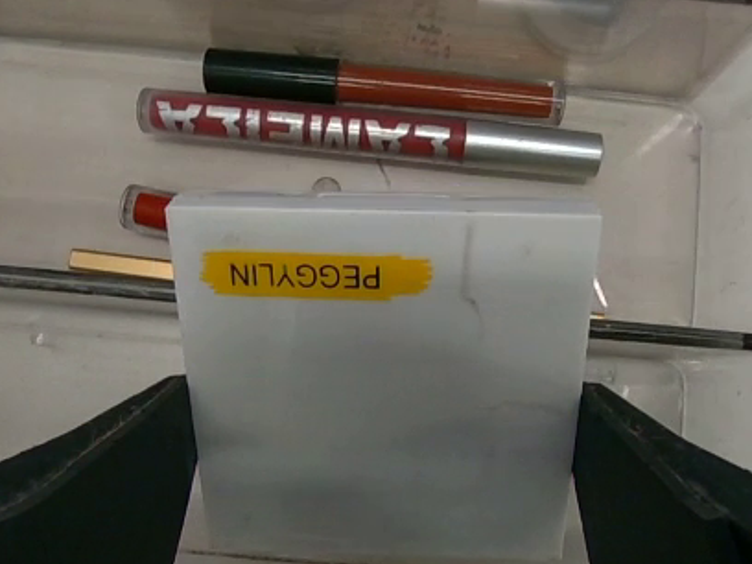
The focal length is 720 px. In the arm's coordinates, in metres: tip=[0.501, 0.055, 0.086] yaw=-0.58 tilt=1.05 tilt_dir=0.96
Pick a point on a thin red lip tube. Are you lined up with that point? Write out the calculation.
Thin red lip tube: at (255, 74)
Going straight down, the gripper lands at: (386, 397)
Gap right in the image ≈ -0.038 m
Gap up in the image ≈ 0.092 m
Image right, in the arm's axes = (cos(yaw), sin(yaw)) = (cos(-0.58), sin(-0.58)) = (0.836, -0.548)
Image up, in the arm's axes = (-sin(yaw), cos(yaw)) = (0.548, 0.836)
Move = gap right * image right + gap up * image up = -0.038 * (0.836, -0.548) + 0.092 * (0.548, 0.836) = (0.019, 0.098) m
Goal = tip + move = (0.501, 0.055) + (0.019, 0.098) = (0.520, 0.153) m
Length of the move = sqrt(0.019^2 + 0.098^2) = 0.100 m
Lined up (within 0.02 m)? 0.100 >= 0.02, so no
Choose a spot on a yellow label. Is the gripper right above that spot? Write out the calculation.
Yellow label: at (258, 275)
Going straight down, the gripper lands at: (386, 397)
Gap right in the image ≈ -0.022 m
Gap up in the image ≈ 0.019 m
Image right, in the arm's axes = (cos(yaw), sin(yaw)) = (cos(-0.58), sin(-0.58)) = (0.836, -0.548)
Image up, in the arm's axes = (-sin(yaw), cos(yaw)) = (0.548, 0.836)
Move = gap right * image right + gap up * image up = -0.022 * (0.836, -0.548) + 0.019 * (0.548, 0.836) = (-0.008, 0.028) m
Goal = tip + move = (0.501, 0.055) + (-0.008, 0.028) = (0.493, 0.083) m
Length of the move = sqrt((-0.008)^2 + 0.028^2) = 0.029 m
Lined up (within 0.02 m)? 0.029 >= 0.02, so no
